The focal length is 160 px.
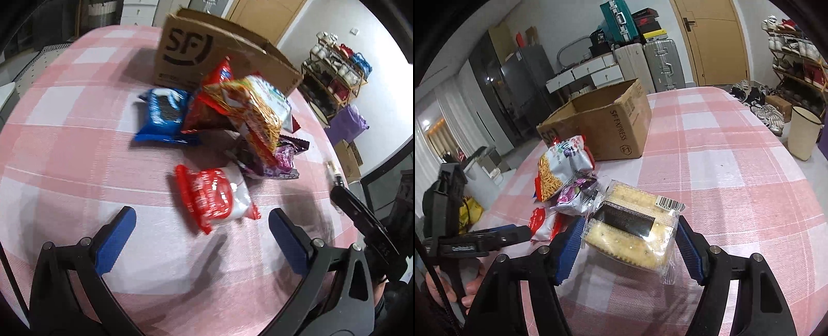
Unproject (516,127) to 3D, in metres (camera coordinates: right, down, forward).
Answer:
(-2.023, -0.943, 2.229)

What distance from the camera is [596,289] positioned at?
0.129 meters

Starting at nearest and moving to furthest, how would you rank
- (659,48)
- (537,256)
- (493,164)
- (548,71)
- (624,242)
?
(537,256) → (624,242) → (493,164) → (659,48) → (548,71)

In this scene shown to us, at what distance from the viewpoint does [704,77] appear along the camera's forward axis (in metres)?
1.723

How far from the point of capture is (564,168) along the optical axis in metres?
0.183

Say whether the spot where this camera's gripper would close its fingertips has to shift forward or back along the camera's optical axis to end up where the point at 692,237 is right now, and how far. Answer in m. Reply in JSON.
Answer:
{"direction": "back", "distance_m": 0.046}

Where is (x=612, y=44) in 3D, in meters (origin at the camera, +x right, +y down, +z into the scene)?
(-0.177, -1.500, 1.291)

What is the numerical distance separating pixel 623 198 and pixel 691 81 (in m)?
2.389

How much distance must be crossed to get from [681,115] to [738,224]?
0.271 meters

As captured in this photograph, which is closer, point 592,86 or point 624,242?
point 624,242

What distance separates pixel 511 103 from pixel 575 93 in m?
1.331

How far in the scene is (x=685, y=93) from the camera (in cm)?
43.6

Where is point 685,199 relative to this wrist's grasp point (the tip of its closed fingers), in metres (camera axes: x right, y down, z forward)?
(0.066, -0.013, 0.045)

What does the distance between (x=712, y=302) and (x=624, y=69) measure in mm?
1879

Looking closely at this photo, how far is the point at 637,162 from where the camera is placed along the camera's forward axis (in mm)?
253

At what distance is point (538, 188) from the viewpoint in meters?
0.182

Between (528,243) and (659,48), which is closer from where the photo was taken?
(528,243)

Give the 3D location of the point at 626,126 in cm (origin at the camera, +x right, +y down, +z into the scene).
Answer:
(-0.4, -7.7, 22.0)

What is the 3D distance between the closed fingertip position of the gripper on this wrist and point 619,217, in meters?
0.022

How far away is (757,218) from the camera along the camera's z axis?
0.401 feet

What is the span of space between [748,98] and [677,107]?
1.405 m

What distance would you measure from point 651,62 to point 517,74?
1.822m

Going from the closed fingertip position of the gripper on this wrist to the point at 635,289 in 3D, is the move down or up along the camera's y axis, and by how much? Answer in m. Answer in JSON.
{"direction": "down", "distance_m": 0.064}

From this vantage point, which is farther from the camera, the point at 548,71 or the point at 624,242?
the point at 548,71

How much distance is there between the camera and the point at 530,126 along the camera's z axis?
220.7 cm

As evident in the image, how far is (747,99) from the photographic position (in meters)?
1.073

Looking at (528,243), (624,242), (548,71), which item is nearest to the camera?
(624,242)
